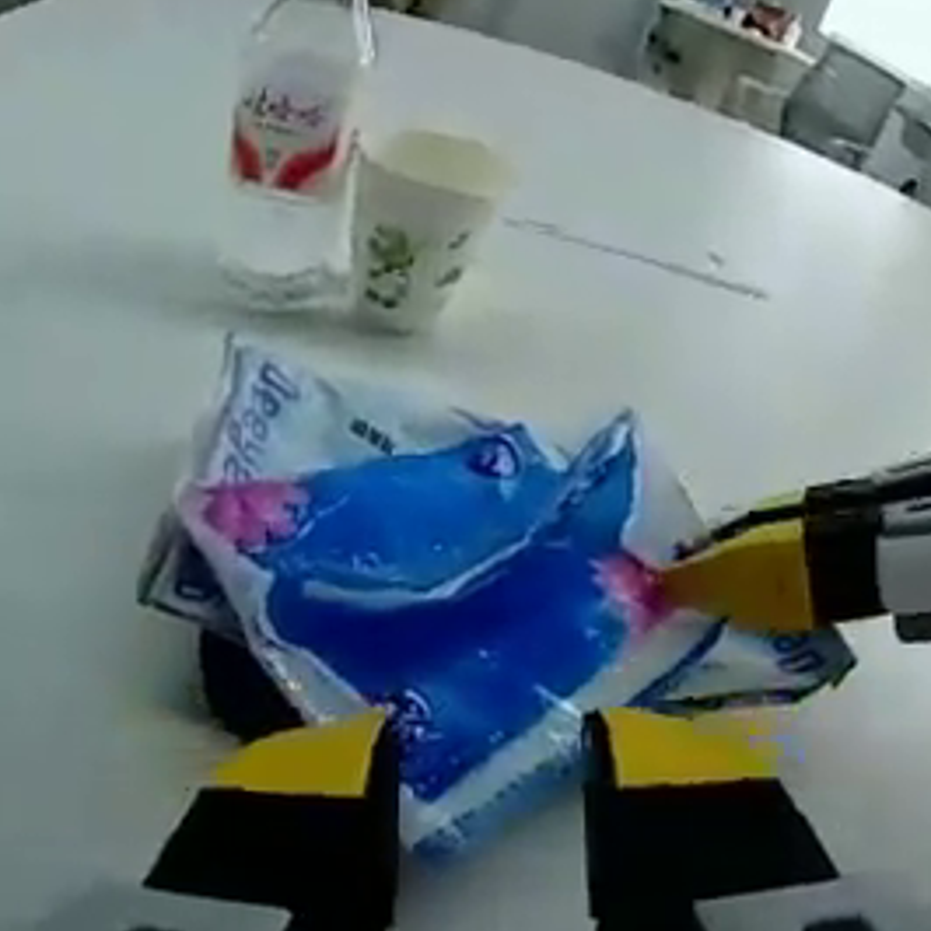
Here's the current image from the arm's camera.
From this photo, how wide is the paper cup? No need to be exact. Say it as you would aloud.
Fifty-seven millimetres.
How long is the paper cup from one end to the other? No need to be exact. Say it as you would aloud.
Ninety-three millimetres.
